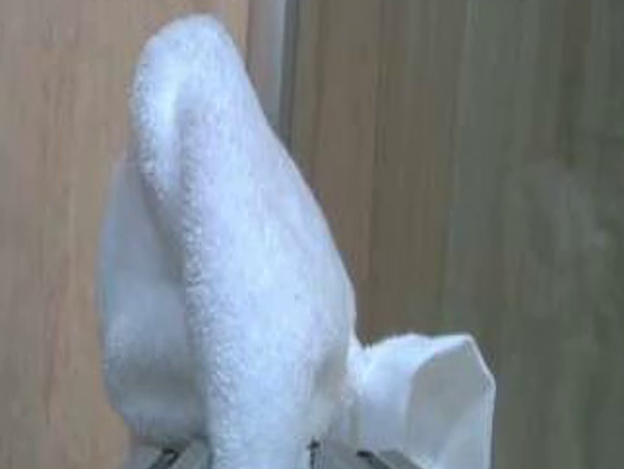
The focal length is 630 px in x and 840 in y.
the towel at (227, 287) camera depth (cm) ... 16
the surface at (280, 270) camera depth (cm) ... 17
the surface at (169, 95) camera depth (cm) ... 17
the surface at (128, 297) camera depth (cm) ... 17
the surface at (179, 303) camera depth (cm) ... 16
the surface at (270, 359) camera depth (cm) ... 16
